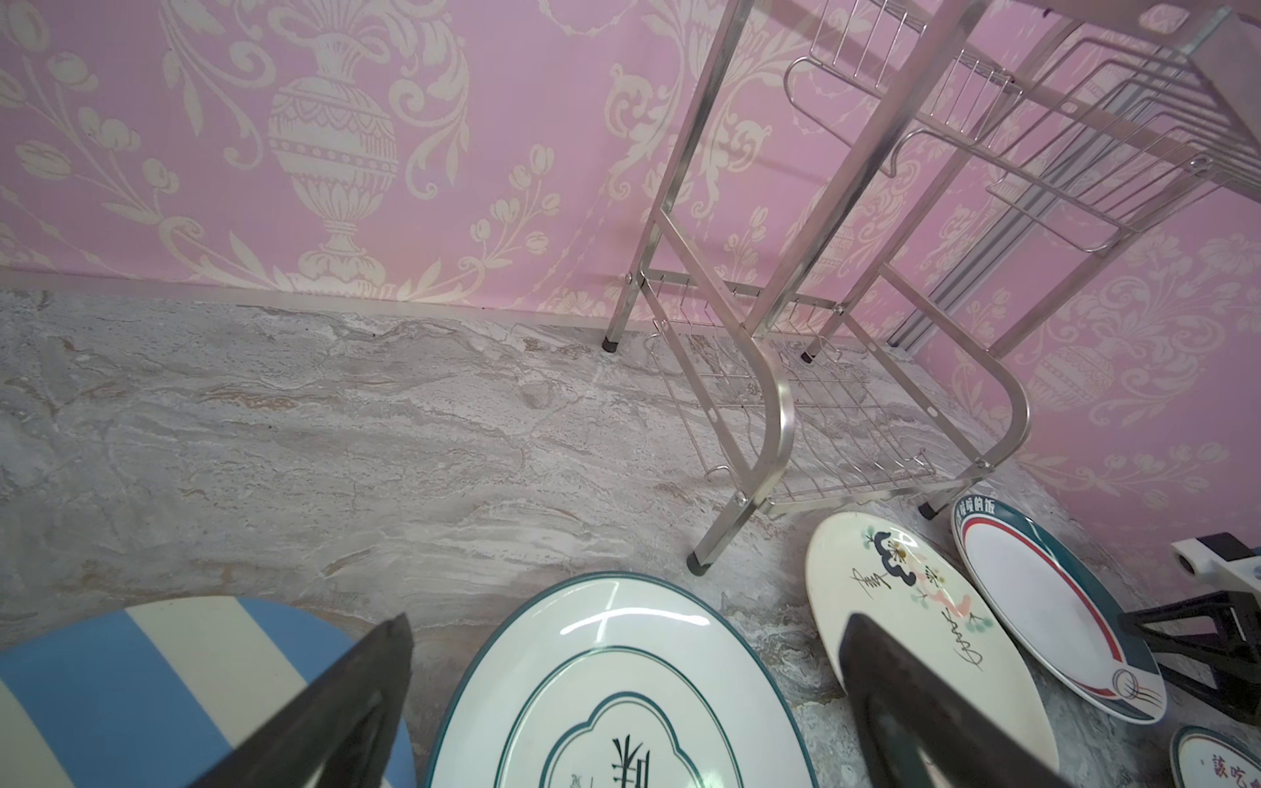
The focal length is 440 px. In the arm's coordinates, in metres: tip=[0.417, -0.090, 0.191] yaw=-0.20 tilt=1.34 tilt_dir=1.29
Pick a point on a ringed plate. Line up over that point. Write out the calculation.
Ringed plate: at (615, 655)
Going straight down, the gripper lands: below the picture
Error right in the picture ≈ 0.063 m
Error up in the picture ≈ 0.066 m
Picture right, in the arm's axes = (cos(yaw), sin(yaw)) = (cos(-0.20), sin(-0.20)) = (0.980, -0.199)
Picture up, in the arm's axes = (-sin(yaw), cos(yaw)) = (0.199, 0.980)
Move = error right × picture right + error up × picture up = 0.063 × (0.980, -0.199) + 0.066 × (0.199, 0.980) = (0.075, 0.052) m
Goal = tip + move = (0.417, -0.090) + (0.075, 0.052) = (0.492, -0.038) m
Distance to move = √(0.075² + 0.052²) = 0.091 m
Already lined up (within 0.02 m)? 0.091 ≥ 0.02, so no
